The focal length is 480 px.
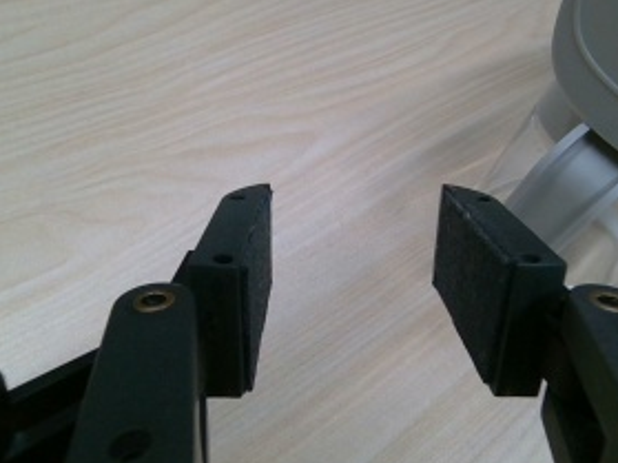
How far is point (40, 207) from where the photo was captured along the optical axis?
0.199 m

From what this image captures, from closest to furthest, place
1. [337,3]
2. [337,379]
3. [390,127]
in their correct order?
[337,379]
[390,127]
[337,3]

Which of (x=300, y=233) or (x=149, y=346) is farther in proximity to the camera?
(x=300, y=233)

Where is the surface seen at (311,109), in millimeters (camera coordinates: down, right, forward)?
(-65, 1, 256)

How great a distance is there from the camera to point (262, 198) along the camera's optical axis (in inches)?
4.37

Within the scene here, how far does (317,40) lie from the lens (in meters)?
0.292

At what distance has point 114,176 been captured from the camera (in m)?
0.213

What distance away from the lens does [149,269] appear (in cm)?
19.1

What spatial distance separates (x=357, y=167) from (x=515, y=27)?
0.196 m

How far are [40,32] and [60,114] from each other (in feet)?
0.211

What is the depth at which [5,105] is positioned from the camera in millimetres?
226

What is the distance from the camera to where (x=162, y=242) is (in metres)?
0.198

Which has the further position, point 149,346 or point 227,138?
point 227,138

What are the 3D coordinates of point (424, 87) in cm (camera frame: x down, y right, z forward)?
(-8.6, 6.9, 28.2)

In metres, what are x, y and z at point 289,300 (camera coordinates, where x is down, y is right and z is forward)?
(0.027, -0.008, 0.193)

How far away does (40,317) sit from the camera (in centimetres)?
17.4

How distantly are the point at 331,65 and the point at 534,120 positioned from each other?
0.449 ft

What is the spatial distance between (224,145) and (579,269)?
162mm

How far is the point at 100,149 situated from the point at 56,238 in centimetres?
4.9

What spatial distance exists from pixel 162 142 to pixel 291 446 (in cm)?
14.6

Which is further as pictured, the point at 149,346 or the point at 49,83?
the point at 49,83

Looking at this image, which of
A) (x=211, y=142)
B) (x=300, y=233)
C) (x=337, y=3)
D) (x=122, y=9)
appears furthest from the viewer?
(x=337, y=3)

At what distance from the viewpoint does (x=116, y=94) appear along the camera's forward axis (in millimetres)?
241
